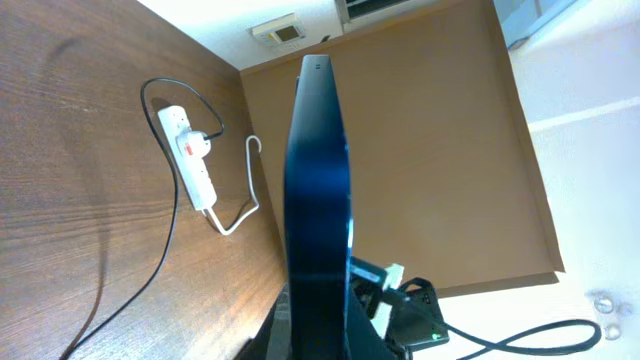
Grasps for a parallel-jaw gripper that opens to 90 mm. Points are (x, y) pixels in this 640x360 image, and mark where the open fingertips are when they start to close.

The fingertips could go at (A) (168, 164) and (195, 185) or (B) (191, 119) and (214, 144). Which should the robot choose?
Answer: B

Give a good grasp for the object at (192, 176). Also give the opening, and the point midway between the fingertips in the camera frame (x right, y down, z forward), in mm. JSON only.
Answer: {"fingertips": [[197, 120], [211, 165]], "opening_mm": 87, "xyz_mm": [-220, -71, 615]}

